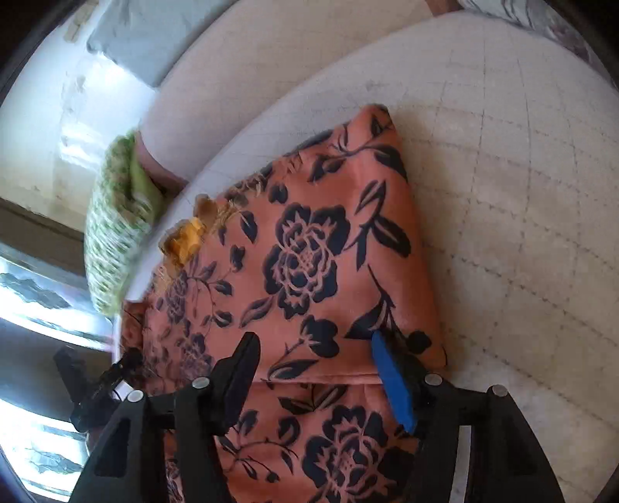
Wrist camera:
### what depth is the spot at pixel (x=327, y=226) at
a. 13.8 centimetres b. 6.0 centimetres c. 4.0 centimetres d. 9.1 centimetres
a

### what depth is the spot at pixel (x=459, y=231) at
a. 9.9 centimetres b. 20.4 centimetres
a

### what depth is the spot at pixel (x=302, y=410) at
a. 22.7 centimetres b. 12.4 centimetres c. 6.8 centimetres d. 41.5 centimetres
b

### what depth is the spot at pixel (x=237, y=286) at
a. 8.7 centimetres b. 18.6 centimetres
b

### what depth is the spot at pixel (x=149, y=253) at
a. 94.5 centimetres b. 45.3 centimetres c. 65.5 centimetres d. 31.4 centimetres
b

